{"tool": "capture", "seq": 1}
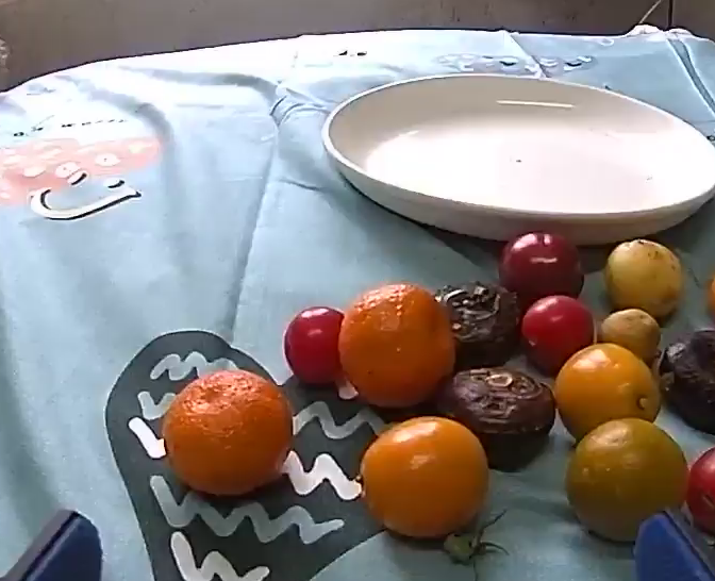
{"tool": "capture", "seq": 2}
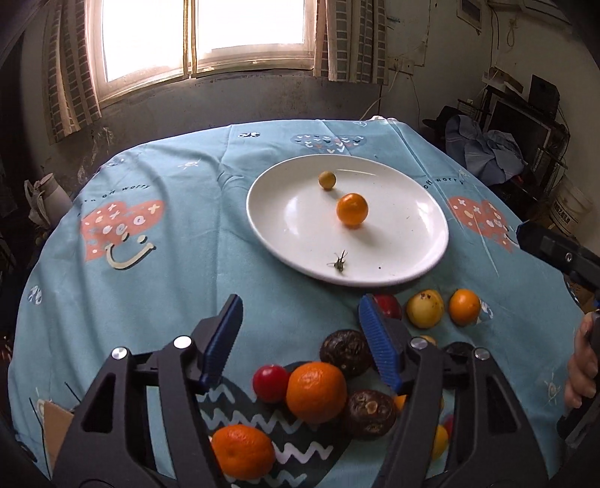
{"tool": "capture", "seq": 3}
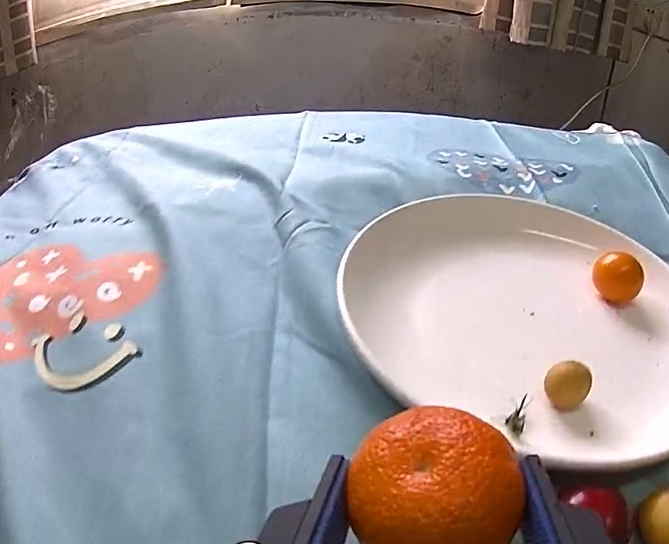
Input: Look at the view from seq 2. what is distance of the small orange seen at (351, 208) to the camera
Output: 26.4 cm
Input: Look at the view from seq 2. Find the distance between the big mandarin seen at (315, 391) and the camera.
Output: 12.2 cm
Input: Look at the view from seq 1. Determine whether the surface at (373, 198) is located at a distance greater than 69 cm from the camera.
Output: No
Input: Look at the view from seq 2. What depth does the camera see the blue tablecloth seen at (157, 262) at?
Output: 22.6 cm
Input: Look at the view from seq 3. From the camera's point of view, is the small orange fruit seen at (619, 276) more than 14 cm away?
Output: Yes
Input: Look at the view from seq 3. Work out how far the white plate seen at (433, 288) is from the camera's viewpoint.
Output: 31.7 cm
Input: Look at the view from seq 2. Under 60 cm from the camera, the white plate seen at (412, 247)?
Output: Yes
